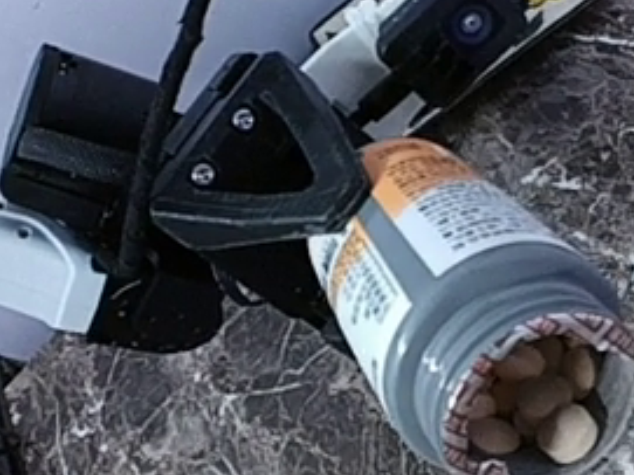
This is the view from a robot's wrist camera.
[request] Find the true width of the bottle at (443, 277). Report lengths in meters. Digits only.
[reply] 0.050
